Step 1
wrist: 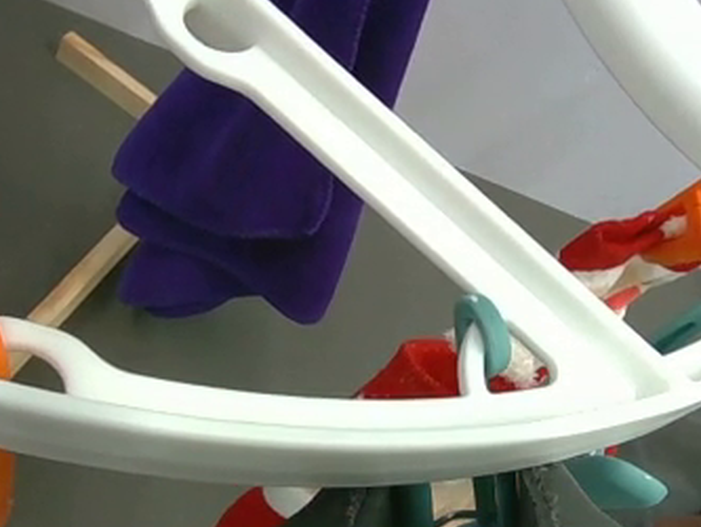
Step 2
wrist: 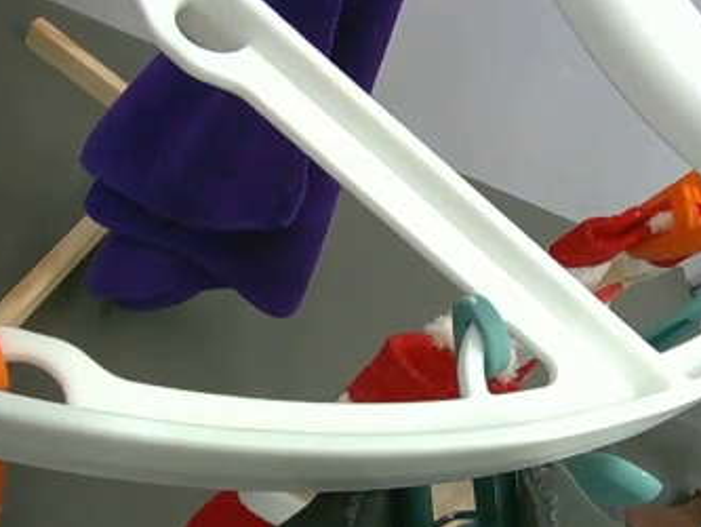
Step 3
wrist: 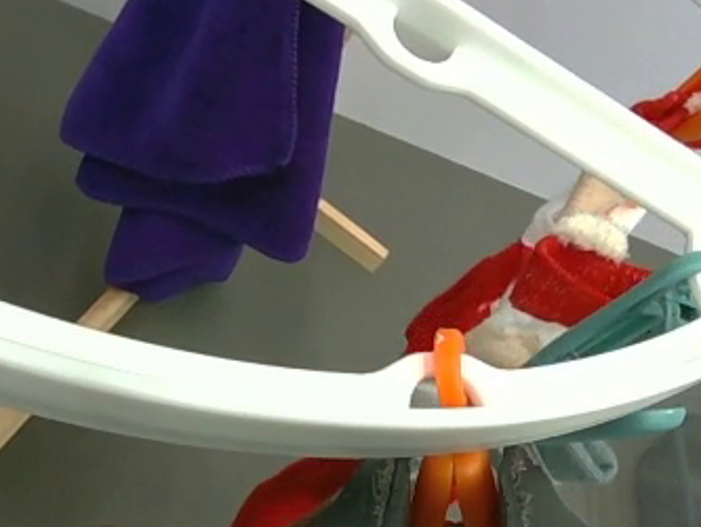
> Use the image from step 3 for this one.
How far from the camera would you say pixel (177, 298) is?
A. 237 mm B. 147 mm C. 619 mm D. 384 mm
C.
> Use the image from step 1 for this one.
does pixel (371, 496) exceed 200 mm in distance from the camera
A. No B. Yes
A.
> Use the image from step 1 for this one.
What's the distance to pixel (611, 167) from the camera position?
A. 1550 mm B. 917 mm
B.
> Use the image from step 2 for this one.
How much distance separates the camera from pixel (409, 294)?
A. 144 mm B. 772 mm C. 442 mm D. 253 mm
B.
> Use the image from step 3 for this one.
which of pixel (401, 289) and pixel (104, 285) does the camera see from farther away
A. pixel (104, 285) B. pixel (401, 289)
B.
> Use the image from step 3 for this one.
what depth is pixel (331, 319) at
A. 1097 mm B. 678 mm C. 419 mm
B.
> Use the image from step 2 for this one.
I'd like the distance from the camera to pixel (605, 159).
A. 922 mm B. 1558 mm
A.
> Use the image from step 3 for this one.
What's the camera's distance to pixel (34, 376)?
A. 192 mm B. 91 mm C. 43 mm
B.
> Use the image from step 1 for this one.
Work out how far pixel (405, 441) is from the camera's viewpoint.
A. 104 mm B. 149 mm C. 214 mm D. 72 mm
A.
